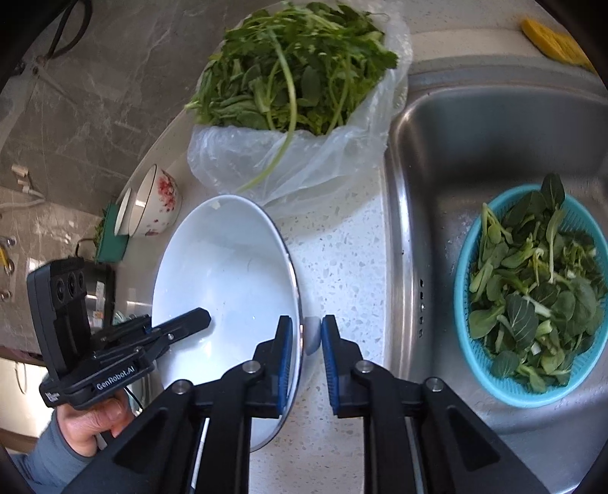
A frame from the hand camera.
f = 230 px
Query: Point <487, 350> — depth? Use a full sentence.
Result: Measured from the camera, point <487, 350> is 197 millimeters away.
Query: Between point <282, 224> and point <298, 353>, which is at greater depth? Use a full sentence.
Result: Of point <282, 224> and point <298, 353>, the more distant from the viewpoint is point <282, 224>.
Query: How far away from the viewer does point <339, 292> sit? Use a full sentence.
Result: Point <339, 292> lies at roughly 136 millimeters from the camera.
